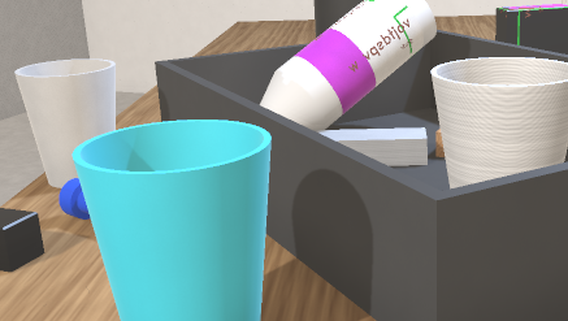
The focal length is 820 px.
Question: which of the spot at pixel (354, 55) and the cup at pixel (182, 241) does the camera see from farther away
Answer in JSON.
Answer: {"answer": "spot at pixel (354, 55)"}

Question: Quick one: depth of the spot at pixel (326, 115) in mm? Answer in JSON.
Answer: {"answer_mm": 616}

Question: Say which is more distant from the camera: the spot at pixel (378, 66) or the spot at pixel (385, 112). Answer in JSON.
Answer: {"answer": "spot at pixel (385, 112)"}

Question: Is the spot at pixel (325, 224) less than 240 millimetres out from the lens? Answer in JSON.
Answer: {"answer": false}

